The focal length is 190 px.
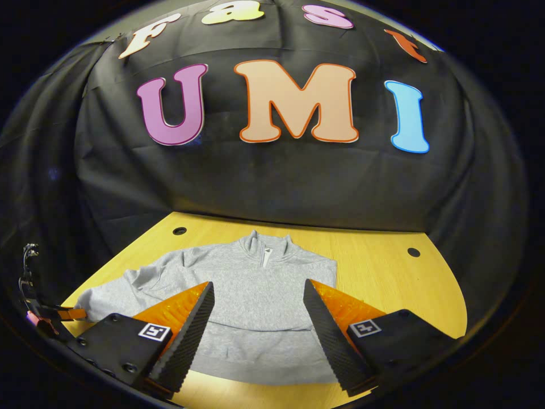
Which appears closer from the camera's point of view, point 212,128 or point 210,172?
point 212,128

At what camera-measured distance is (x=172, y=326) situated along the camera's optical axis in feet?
0.222

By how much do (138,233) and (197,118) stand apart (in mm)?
608

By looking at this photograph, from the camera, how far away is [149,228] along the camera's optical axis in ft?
2.177

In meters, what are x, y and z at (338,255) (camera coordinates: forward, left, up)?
(0.513, -0.203, -0.175)

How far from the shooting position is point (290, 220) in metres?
0.649

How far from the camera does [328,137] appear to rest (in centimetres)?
51.6

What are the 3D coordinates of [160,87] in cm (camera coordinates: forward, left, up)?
(38.1, 34.4, 43.4)

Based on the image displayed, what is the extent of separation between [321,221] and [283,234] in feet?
0.481

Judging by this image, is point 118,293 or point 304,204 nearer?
point 118,293

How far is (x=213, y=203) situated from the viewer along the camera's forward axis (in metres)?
0.652

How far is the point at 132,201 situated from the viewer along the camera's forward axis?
1.884 feet

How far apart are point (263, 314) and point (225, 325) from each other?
0.083m

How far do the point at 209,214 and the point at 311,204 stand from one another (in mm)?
398

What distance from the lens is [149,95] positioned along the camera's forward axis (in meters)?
0.380

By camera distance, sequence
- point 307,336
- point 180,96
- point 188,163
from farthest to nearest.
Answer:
point 188,163 → point 180,96 → point 307,336

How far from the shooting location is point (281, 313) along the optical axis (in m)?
0.308
